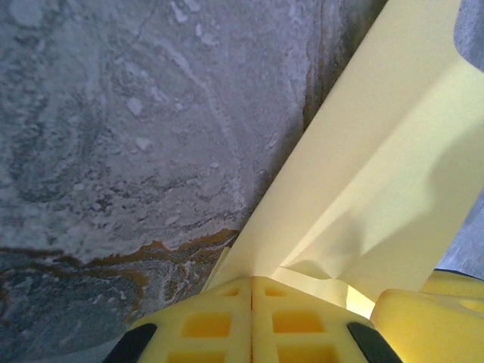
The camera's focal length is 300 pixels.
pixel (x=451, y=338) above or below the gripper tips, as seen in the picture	below
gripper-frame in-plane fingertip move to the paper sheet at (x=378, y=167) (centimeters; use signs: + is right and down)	(+4.4, -3.2)
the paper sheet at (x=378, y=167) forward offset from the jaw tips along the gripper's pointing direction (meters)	0.026
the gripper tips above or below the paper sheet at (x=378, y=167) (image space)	below
